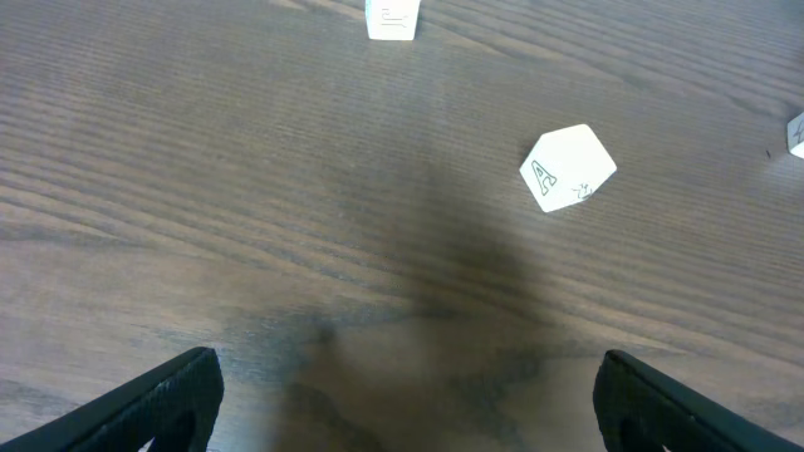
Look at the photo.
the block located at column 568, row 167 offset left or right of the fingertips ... 7.9 centimeters right
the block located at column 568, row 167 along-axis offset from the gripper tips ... 11.7 centimeters
